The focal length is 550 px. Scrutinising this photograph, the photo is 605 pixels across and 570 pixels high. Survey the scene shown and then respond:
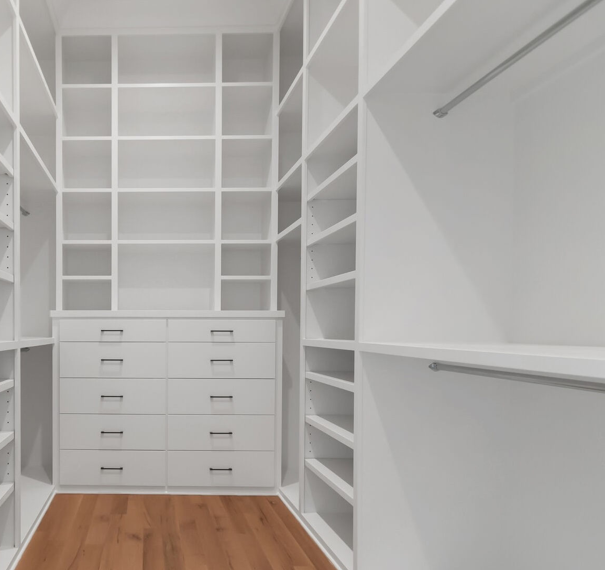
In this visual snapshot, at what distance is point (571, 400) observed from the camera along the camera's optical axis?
1.41m

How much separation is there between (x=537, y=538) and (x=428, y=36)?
1.33m

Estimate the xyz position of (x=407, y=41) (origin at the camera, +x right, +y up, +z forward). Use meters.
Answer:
(0.29, 0.68, 1.54)

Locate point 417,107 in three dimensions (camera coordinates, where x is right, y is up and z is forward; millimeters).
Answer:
(350, 540, 1686)

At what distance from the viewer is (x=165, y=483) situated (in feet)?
8.77

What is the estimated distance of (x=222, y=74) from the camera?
3.13 metres

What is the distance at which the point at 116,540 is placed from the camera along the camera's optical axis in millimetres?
2035

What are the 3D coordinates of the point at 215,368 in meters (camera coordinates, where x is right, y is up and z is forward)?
(-0.44, -0.42, 2.72)

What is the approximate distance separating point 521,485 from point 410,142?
105 cm

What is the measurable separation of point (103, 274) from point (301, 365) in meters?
1.43

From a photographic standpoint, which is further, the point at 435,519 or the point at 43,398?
the point at 43,398

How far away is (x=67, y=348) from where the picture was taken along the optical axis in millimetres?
2677

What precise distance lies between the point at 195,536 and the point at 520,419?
4.22 feet

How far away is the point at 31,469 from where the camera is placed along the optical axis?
301 centimetres

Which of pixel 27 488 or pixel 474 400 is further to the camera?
pixel 27 488

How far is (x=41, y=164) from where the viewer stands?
8.16 feet

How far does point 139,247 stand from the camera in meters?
3.05

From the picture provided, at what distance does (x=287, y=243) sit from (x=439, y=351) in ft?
6.59

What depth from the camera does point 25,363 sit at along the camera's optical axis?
3.08 m

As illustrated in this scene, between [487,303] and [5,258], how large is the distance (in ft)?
5.36

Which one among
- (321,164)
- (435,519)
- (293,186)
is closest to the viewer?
(435,519)

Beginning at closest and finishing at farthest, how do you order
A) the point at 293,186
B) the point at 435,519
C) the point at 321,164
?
the point at 435,519
the point at 321,164
the point at 293,186

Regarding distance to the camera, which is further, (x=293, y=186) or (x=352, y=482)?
(x=293, y=186)
